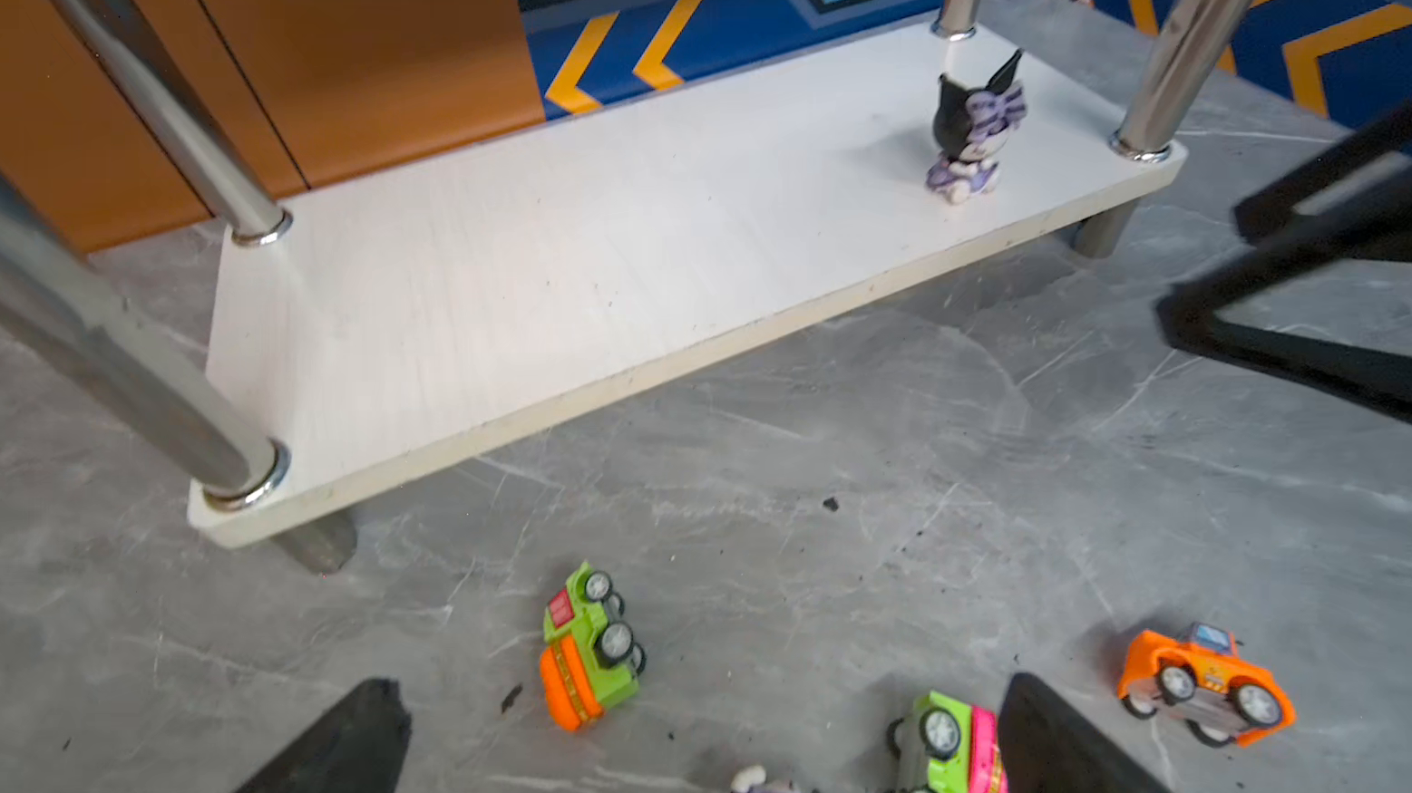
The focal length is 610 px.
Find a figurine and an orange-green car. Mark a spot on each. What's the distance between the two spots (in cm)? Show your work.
Figurine: at (977, 119), depth ≈ 28.1 cm
Orange-green car: at (1188, 674), depth ≈ 21.6 cm
Offset in the image plane ≈ 21.4 cm
Depth offset = 28.1 − 21.6 = 6.5 cm
Total distance = √(offset in the image plane² + depth offset²) = √(21.4² + 6.5²) = 22.4 cm
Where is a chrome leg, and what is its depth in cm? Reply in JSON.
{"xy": [94, 2], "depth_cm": 24.4}
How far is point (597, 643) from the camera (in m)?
0.230
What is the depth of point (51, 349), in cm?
17.0
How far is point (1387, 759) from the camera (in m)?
0.219
